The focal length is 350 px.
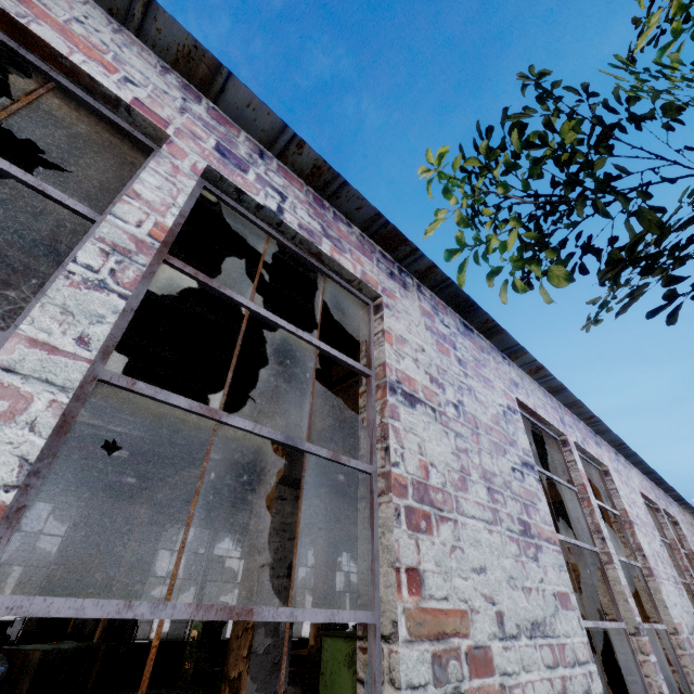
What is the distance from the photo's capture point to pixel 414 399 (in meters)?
2.83

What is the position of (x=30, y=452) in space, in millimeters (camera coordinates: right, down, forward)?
(-1002, 335, 1100)

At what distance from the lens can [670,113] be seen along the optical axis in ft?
7.54

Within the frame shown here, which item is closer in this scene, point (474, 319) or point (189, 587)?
point (474, 319)

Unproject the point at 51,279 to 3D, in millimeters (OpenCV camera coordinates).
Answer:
(-1251, -287, 1469)

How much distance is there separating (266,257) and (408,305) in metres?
1.51

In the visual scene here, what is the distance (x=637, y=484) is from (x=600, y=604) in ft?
20.2

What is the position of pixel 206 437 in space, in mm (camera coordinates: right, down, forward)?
(-2871, 1851, 7094)

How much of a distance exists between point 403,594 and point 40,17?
3689 mm

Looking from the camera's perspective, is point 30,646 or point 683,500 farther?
point 683,500

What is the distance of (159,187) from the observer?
1.94 metres

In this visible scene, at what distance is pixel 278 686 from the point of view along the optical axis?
3.93 m

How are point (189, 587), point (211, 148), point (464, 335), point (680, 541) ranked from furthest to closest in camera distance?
point (189, 587), point (680, 541), point (464, 335), point (211, 148)

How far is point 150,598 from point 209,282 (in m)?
23.5

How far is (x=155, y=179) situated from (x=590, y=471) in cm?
897

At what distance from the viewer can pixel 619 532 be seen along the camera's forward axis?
602cm

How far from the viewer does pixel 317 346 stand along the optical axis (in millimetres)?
2480

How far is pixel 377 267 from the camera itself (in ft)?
11.2

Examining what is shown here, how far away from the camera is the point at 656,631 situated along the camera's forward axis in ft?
17.2

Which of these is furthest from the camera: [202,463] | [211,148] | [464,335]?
[202,463]

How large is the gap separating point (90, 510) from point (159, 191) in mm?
12508

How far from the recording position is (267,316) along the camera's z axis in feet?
7.39

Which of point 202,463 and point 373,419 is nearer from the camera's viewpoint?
point 373,419
